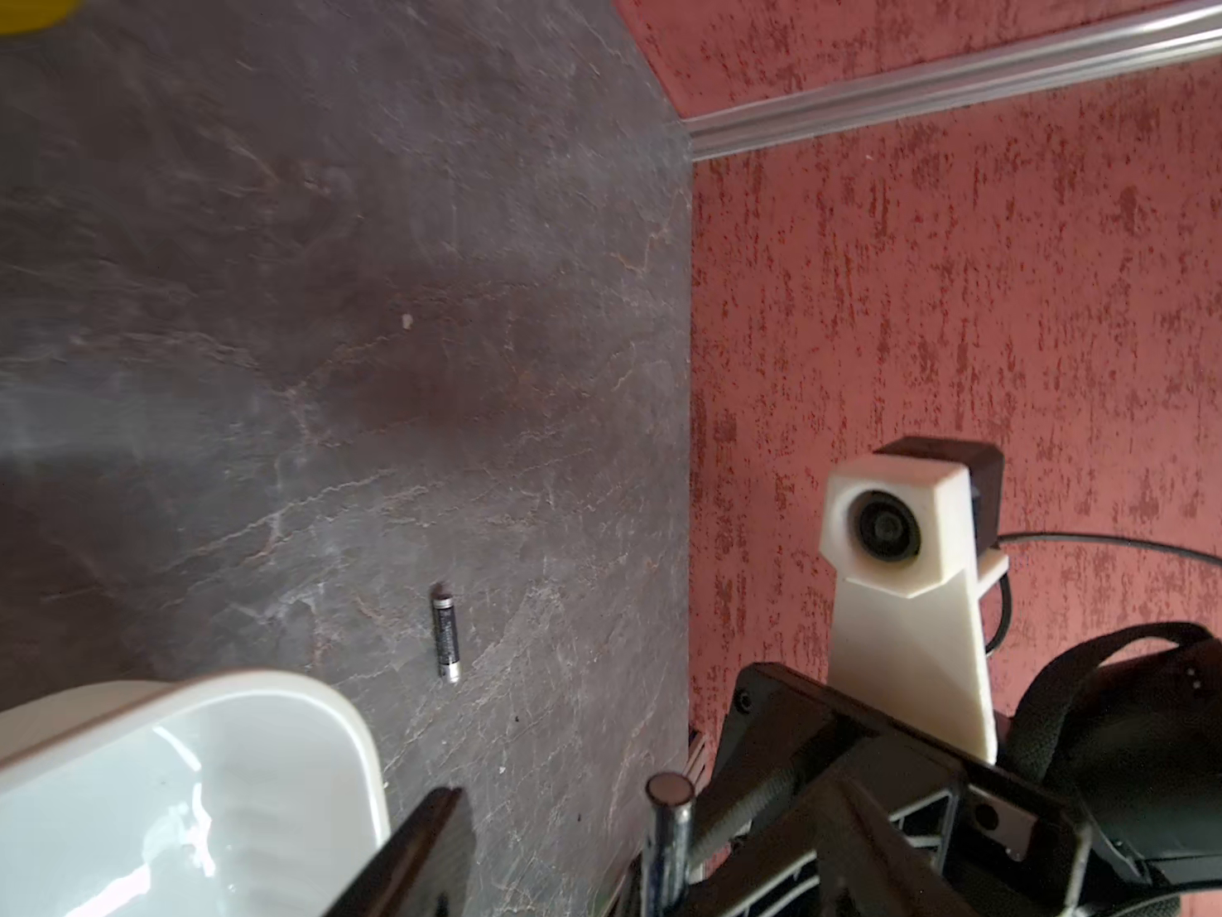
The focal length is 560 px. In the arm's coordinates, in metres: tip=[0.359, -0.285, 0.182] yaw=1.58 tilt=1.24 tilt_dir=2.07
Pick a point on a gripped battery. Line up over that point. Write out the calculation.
Gripped battery: at (665, 830)
Where the gripper would land: (81, 687)
Gap right in the image ≈ 0.008 m
Gap up in the image ≈ -0.008 m
Image right, in the arm's axes = (cos(yaw), sin(yaw)) = (cos(1.58), sin(1.58)) = (-0.009, 1.000)
Image up, in the arm's axes = (-sin(yaw), cos(yaw)) = (-1.000, -0.009)
Move = gap right × image right + gap up × image up = 0.008 × (-0.009, 1.000) + (-0.008) × (-1.000, -0.009) = (0.008, 0.008) m
New position = tip + move = (0.359, -0.285) + (0.008, 0.008) = (0.367, -0.277) m
Length of the move = √(0.008² + 0.008²) = 0.011 m
Already lined up (within 0.02 m)? 0.011 < 0.02, so yes
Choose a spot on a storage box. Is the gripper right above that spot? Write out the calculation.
Storage box: at (180, 701)
Where the gripper would land: (81, 687)
Gap right in the image ≈ -0.013 m, after correcting for the viewing angle (in raw pixels, the point is right of the landing spot)
Gap up in the image ≈ 0.008 m, after correcting for the viewing angle (in raw pixels, the point is below the landing spot)
Image right, in the arm's axes = (cos(yaw), sin(yaw)) = (cos(1.58), sin(1.58)) = (-0.009, 1.000)
Image up, in the arm's axes = (-sin(yaw), cos(yaw)) = (-1.000, -0.009)
Move = gap right × image right + gap up × image up = -0.013 × (-0.009, 1.000) + 0.008 × (-1.000, -0.009) = (-0.008, -0.013) m
New position = tip + move = (0.359, -0.285) + (-0.008, -0.013) = (0.351, -0.298) m
Length of the move = √((-0.008)² + (-0.013)²) = 0.015 m
Lined up (within 0.02 m)? 0.015 < 0.02, so yes
